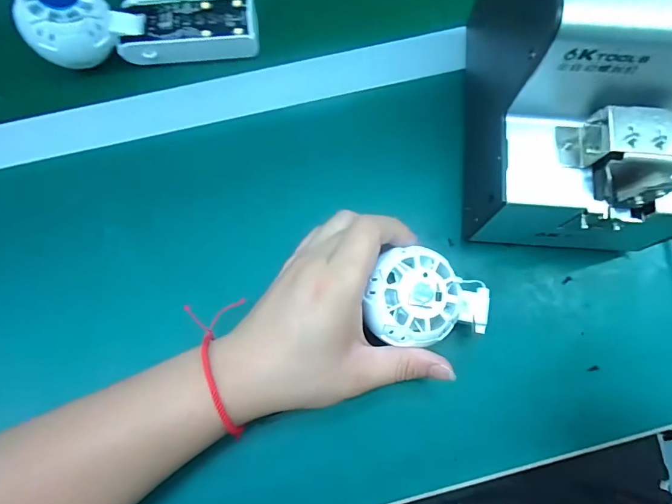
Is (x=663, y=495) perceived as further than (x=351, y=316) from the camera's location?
Yes

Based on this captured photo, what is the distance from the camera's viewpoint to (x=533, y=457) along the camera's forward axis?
0.879 feet

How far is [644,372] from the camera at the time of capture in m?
0.279

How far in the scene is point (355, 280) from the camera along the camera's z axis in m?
0.232

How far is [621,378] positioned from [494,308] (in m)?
0.096

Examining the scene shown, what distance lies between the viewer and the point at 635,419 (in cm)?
26.8

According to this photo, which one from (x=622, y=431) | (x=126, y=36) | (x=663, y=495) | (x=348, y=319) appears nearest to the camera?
(x=348, y=319)

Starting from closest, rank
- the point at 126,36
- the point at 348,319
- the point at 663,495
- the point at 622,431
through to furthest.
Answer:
the point at 348,319
the point at 622,431
the point at 126,36
the point at 663,495

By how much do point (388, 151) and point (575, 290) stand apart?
0.264 meters

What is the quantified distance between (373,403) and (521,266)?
0.476 ft

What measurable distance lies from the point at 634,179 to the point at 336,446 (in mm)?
241

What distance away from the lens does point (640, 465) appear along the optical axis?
1.381ft

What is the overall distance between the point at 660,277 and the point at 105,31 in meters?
0.458

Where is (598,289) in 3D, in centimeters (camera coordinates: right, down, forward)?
(18.9, 2.7, 29.5)

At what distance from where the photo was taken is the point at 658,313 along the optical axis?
290 mm

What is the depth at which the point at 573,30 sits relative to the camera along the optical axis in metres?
0.185

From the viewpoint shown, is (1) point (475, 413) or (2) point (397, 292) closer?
(2) point (397, 292)

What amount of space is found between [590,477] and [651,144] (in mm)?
347

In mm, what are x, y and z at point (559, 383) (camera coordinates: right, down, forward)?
(153, 90, 278)

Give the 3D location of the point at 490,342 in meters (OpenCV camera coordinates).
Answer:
(0.109, 0.064, 0.289)

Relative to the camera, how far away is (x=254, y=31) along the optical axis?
34.9 centimetres

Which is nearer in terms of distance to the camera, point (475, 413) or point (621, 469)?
point (475, 413)

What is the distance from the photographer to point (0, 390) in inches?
25.97
